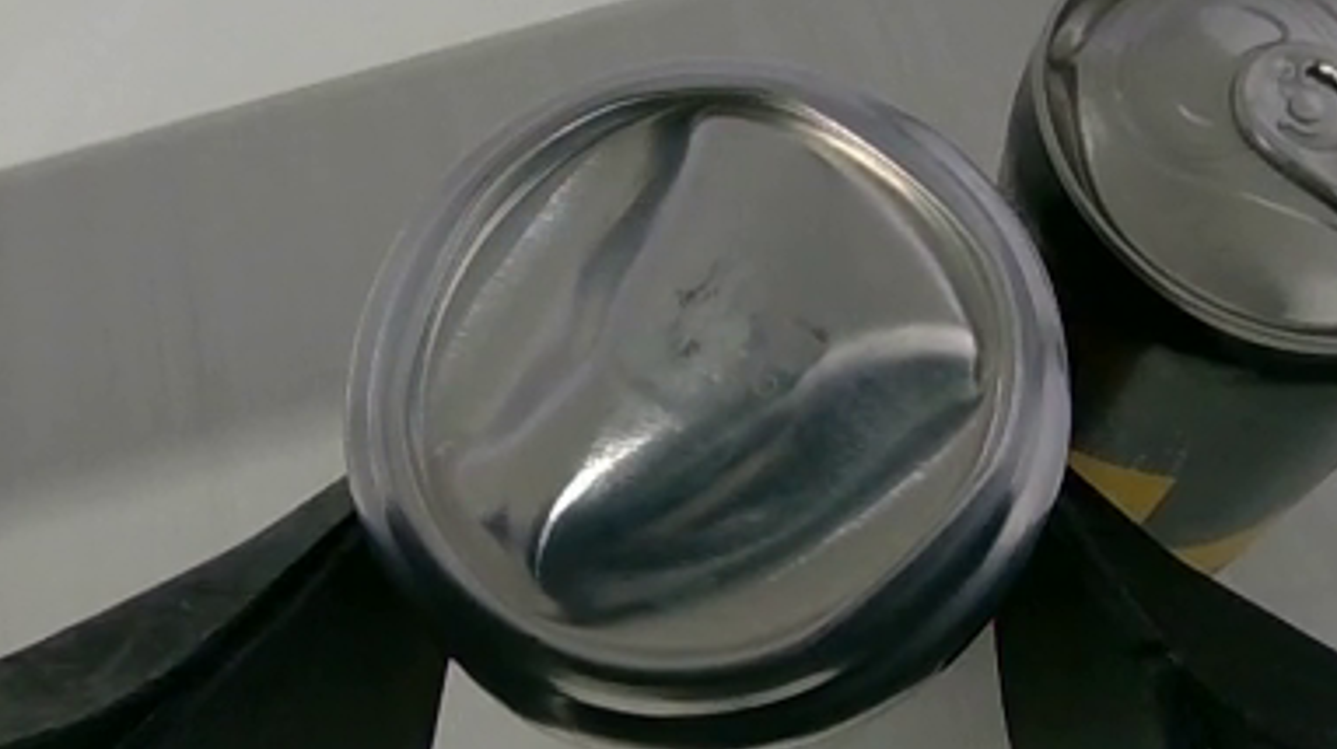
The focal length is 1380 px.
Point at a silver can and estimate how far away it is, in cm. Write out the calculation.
Pixel: (712, 369)
Endpoints: (392, 568), (1030, 249)
Size in pixels = sqrt((1030 - 392)**2 + (568 - 249)**2) = 713 px
True size ~ 5.8 cm
Distance = focal length * true size / size in pixels = 1380 * 5.8 / 713 = 11.2 cm
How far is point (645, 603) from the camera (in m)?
0.104
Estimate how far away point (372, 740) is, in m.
0.111
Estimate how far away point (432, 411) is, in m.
0.110
